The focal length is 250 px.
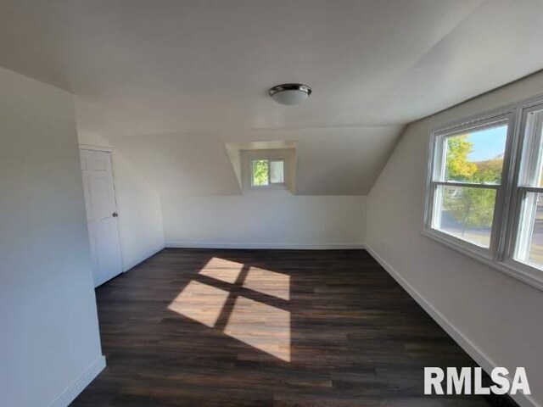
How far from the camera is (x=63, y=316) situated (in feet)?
5.39

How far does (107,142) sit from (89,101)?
1722mm

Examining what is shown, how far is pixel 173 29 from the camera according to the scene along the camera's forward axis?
3.16 ft

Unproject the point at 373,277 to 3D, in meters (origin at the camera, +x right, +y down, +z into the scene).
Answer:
(1.44, 1.05, 3.52)

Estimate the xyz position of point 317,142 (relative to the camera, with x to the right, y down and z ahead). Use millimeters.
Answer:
(631, -828, 3402)

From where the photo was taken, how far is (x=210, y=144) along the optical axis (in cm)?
347

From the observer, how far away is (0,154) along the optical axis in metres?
1.30

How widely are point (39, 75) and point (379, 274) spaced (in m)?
4.04

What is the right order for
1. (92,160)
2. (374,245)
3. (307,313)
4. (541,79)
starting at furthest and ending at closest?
(374,245)
(92,160)
(307,313)
(541,79)

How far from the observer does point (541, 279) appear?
1.48m

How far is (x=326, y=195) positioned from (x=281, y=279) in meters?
1.87

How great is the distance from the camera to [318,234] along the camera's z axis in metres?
4.75

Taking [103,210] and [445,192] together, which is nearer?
[445,192]

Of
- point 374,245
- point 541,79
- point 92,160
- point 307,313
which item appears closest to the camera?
point 541,79

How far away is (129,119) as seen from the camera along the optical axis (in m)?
2.58

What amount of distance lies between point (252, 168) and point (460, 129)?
322 cm

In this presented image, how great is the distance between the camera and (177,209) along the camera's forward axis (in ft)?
15.9

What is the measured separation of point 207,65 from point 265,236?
12.5 feet

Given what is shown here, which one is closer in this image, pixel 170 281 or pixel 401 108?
pixel 401 108

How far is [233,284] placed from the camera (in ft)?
11.0

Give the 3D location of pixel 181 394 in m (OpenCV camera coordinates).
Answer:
(-0.63, 1.32, 1.72)

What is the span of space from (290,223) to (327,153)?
1671 mm

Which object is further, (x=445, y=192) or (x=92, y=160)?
(x=92, y=160)
